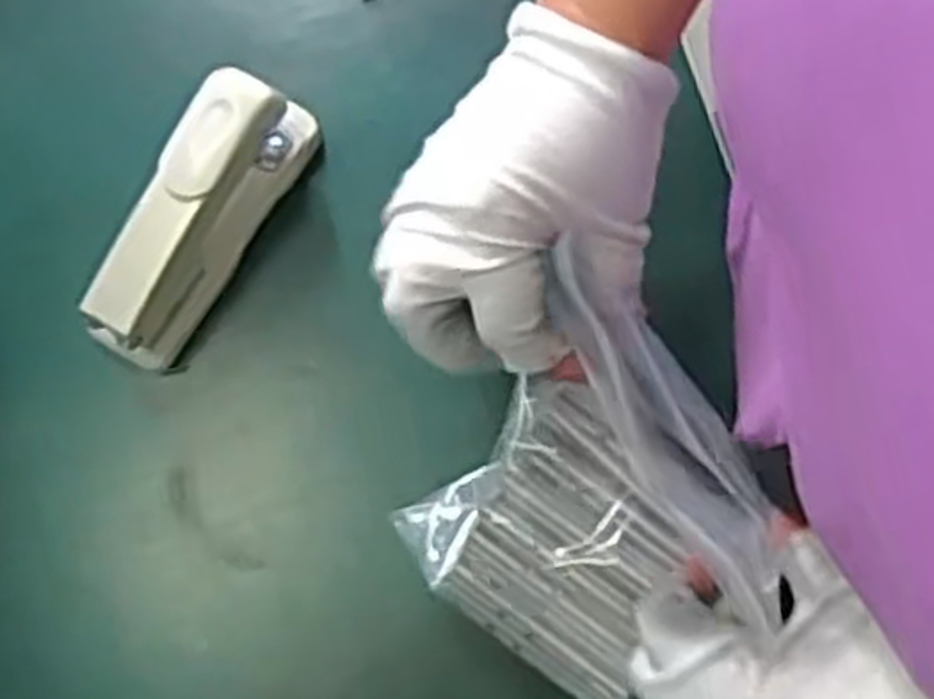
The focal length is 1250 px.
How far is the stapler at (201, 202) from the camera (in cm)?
49.8
